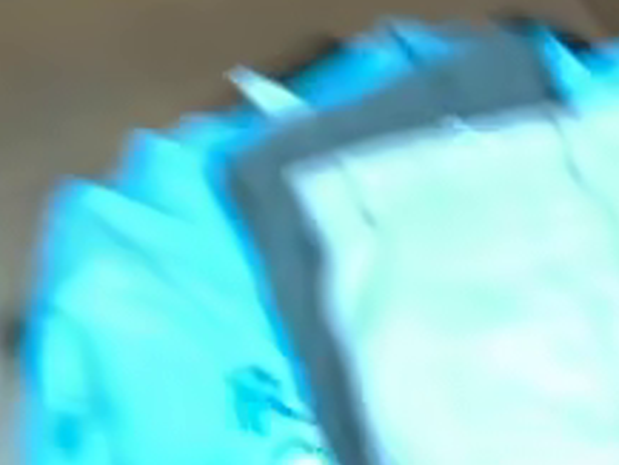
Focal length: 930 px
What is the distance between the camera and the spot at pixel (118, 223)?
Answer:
20.2 inches.
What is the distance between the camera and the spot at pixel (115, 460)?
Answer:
18.1 inches.
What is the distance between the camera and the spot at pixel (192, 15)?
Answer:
24.5 inches.
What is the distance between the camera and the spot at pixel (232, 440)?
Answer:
18.7 inches.
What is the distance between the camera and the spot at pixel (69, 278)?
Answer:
19.2 inches.
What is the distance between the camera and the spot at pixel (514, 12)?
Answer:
26.7 inches.
